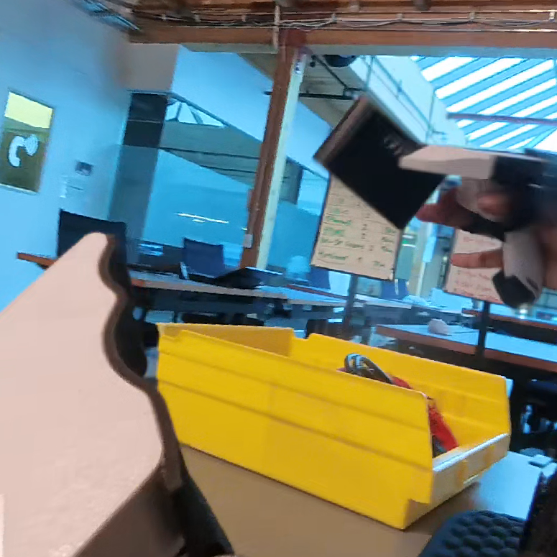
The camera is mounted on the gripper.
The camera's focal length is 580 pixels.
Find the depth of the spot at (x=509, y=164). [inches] 13.1 in
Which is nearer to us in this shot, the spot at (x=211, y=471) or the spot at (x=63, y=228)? the spot at (x=211, y=471)
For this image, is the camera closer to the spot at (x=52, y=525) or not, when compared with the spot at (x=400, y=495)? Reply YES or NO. YES
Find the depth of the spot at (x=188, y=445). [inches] 21.7 in
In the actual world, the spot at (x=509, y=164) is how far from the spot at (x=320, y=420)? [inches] 9.5 in
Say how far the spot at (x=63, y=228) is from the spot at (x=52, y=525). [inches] 131.9 in
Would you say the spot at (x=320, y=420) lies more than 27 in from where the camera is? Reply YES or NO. NO
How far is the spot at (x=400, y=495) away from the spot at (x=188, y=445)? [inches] 8.5 in
